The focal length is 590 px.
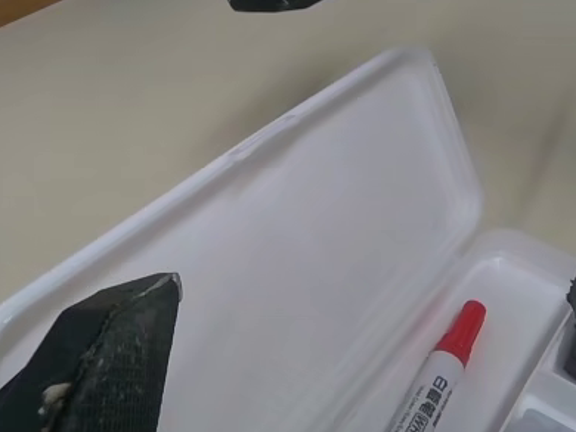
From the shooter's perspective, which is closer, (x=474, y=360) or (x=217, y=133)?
(x=474, y=360)

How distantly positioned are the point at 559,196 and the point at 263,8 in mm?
175

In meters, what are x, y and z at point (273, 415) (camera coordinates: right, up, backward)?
(-0.005, -0.068, -0.197)

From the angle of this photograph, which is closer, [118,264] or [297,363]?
[118,264]

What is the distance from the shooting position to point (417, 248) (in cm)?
24.5

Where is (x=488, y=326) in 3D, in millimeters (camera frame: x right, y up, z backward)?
(83, -46, -233)

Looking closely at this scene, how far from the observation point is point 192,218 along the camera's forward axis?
0.172 metres

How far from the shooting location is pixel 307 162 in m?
0.204

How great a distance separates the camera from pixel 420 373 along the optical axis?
0.700 ft

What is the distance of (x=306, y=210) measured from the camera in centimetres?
20.4

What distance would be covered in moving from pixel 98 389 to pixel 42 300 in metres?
0.079

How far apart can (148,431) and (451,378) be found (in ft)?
0.500

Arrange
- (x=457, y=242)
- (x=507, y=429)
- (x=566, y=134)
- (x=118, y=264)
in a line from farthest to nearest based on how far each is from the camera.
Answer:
1. (x=566, y=134)
2. (x=457, y=242)
3. (x=507, y=429)
4. (x=118, y=264)

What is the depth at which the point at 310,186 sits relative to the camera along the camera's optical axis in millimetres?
205

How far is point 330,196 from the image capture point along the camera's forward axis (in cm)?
21.2

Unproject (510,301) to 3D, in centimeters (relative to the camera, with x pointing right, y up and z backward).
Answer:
(9.5, -3.7, -24.2)

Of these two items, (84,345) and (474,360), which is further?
(474,360)

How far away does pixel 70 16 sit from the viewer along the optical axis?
0.457m

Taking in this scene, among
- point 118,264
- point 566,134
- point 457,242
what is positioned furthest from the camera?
point 566,134

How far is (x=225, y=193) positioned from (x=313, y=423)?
87 millimetres

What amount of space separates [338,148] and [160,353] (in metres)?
0.134

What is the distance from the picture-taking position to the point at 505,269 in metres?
0.256

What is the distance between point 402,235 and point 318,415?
0.265 ft
